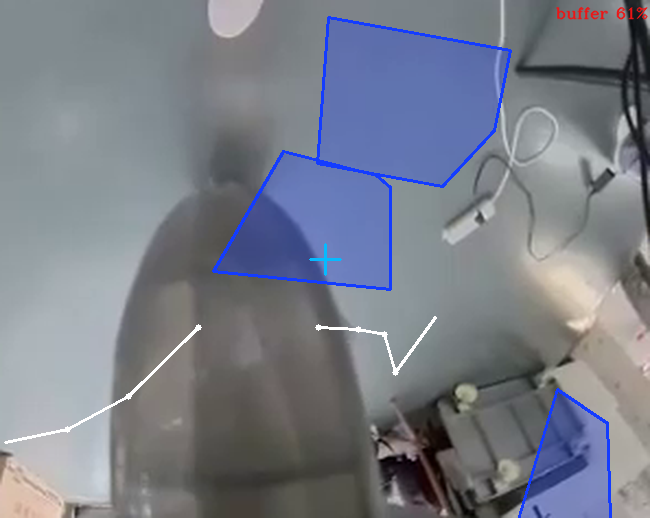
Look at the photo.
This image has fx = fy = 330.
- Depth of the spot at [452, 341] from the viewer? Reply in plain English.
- Somewhere near 159.9 centimeters.
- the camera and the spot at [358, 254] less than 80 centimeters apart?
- no
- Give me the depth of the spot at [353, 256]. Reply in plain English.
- Somewhere near 111.1 centimeters.
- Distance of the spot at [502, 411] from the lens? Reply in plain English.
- 193.2 centimeters or so.
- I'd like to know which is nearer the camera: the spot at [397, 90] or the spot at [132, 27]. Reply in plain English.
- the spot at [132, 27]
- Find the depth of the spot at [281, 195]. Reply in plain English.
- The depth is 91.4 centimeters.
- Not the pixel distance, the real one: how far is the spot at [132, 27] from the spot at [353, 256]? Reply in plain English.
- The distance is about 87.5 centimeters.
